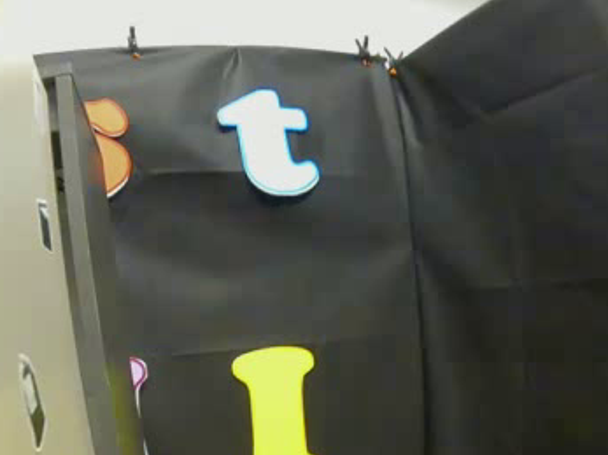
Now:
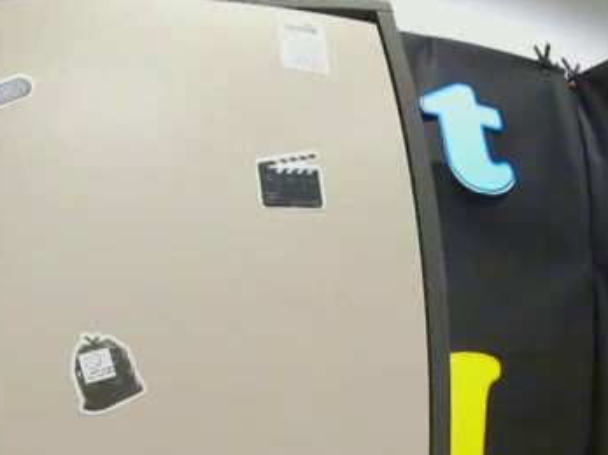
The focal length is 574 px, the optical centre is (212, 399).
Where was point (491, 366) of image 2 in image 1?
[303, 358]
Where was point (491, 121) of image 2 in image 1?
[296, 122]
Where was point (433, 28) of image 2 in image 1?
[244, 37]
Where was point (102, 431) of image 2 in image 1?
moved
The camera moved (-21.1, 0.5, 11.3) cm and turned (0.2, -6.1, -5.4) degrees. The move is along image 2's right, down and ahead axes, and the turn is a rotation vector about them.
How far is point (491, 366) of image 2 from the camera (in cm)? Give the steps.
Match in image 1: (303, 358)
Lens distortion: too large to triangulate
Depth by eye ≈ 96.7 cm
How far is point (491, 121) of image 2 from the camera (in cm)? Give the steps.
Match in image 1: (296, 122)
Lens distortion: too large to triangulate
Depth by eye ≈ 91.9 cm
